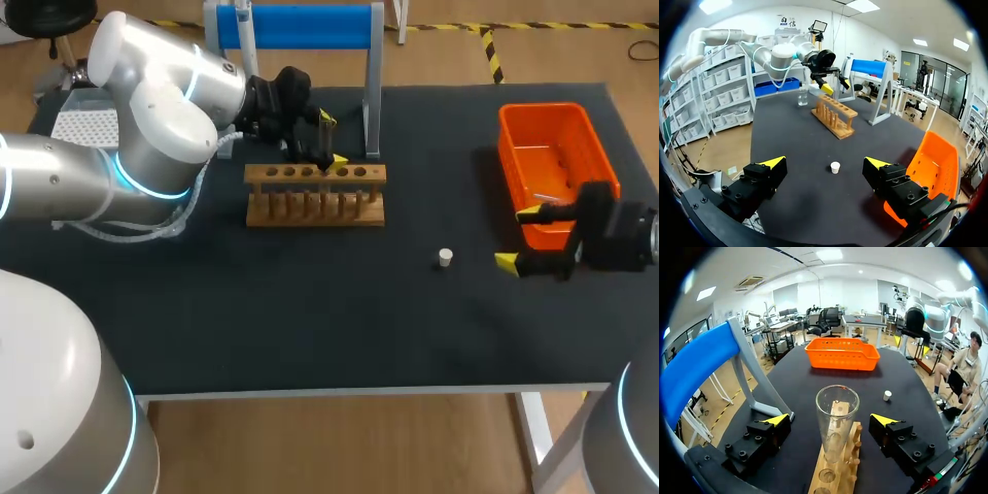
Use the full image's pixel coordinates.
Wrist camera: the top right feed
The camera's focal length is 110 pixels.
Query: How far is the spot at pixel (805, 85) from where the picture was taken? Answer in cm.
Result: Around 211.5 centimetres.
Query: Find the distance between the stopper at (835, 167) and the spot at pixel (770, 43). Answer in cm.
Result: Around 202.9 centimetres.
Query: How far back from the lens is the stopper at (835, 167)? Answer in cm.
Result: Around 23.4 centimetres.
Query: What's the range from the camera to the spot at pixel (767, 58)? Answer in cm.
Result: Around 41.0 centimetres.
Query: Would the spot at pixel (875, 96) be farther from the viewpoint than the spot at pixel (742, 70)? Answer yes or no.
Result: Yes.
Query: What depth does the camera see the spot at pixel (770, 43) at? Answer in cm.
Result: Around 133.6 centimetres.
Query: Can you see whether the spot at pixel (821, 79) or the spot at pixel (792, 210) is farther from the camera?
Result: The spot at pixel (821, 79).
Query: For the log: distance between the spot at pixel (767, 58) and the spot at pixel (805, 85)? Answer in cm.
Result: Around 175.8 centimetres.
